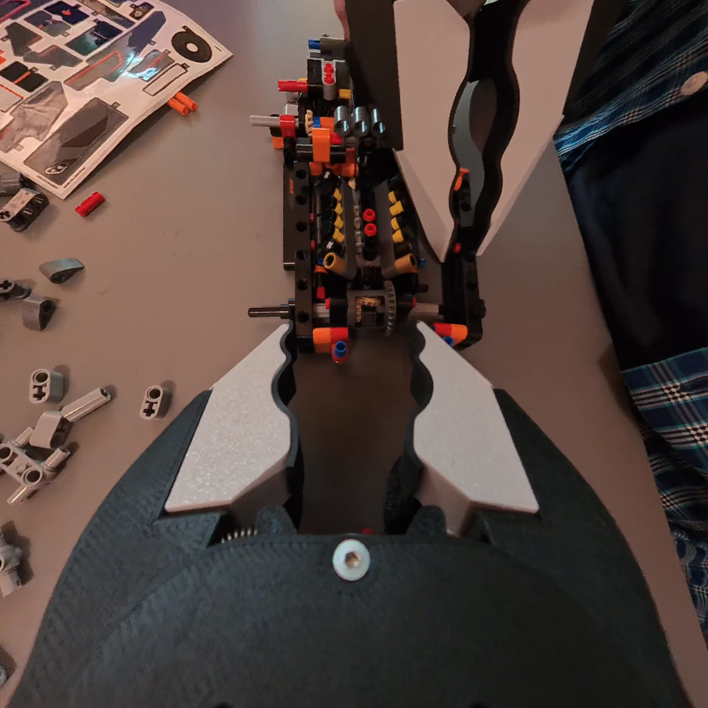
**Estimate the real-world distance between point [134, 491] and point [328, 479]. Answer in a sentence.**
The estimated distance from point [328, 479] to point [134, 491] is 0.090 m.

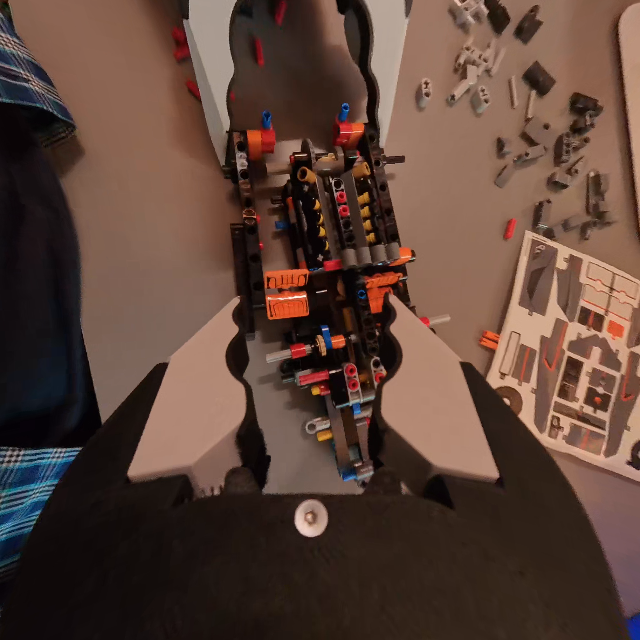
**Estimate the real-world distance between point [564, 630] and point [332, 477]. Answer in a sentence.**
The estimated distance from point [332, 477] to point [564, 630] is 0.160 m.

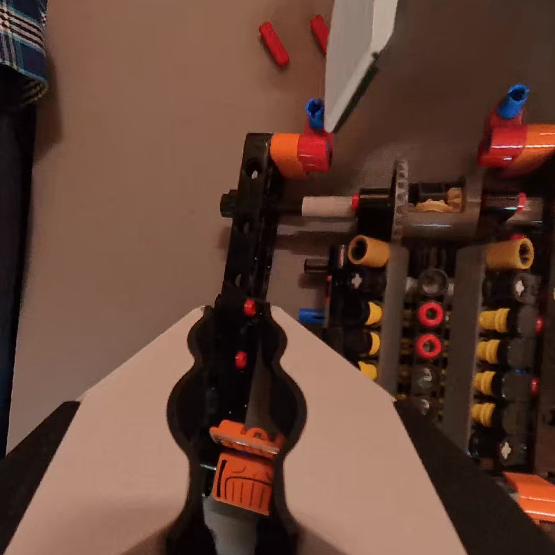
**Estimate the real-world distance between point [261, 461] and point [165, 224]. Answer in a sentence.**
The estimated distance from point [165, 224] to point [261, 461] is 0.094 m.

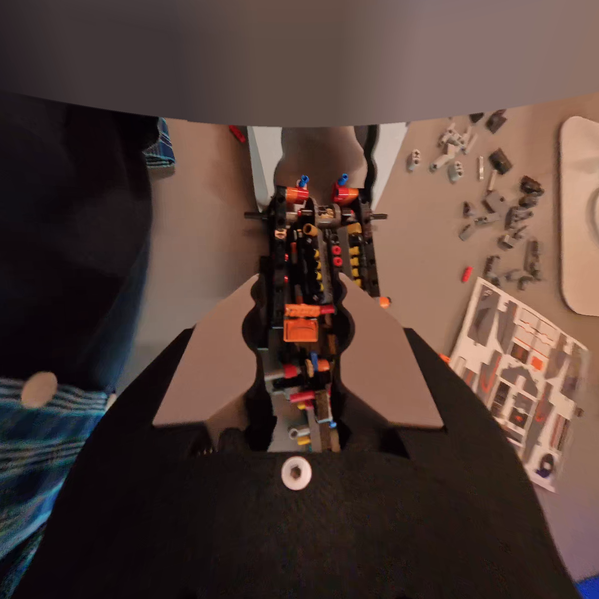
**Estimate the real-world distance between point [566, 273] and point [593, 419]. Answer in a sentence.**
The estimated distance from point [593, 419] to point [566, 273] is 0.159 m.

